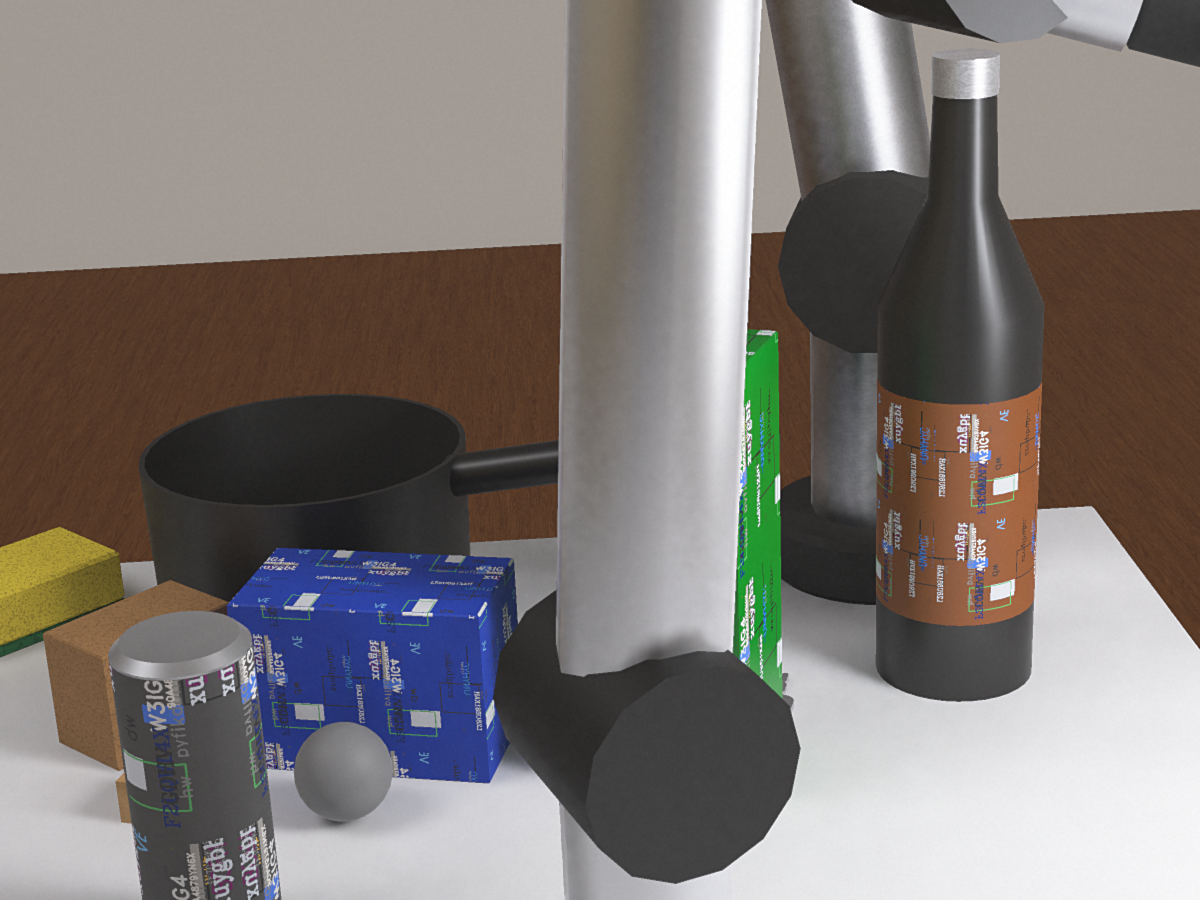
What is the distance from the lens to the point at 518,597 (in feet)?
3.609

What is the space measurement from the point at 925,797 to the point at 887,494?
0.486 feet

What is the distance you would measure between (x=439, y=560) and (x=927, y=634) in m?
0.233

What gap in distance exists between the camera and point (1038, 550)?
1130mm

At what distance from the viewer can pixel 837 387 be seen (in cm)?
106.1

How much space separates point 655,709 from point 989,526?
361mm

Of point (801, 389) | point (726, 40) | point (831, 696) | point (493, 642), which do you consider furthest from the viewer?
point (801, 389)

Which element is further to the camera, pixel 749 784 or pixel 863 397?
pixel 863 397

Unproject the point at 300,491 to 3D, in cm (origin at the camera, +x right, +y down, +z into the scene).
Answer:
(-17.1, 2.4, 115.4)

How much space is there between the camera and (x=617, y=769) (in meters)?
0.617

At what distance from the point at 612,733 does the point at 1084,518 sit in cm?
62.4

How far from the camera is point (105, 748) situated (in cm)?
93.7

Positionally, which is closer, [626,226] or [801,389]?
[626,226]

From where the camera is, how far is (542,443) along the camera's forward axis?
1.025 m

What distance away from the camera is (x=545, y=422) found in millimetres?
4196

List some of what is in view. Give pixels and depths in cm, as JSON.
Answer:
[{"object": "ball", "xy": [343, 771], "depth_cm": 86.3}, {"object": "bottle", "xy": [958, 417], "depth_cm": 91.6}]

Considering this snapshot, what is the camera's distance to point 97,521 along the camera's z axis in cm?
378.3

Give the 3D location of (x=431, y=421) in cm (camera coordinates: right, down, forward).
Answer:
(-9.2, -1.6, 111.2)
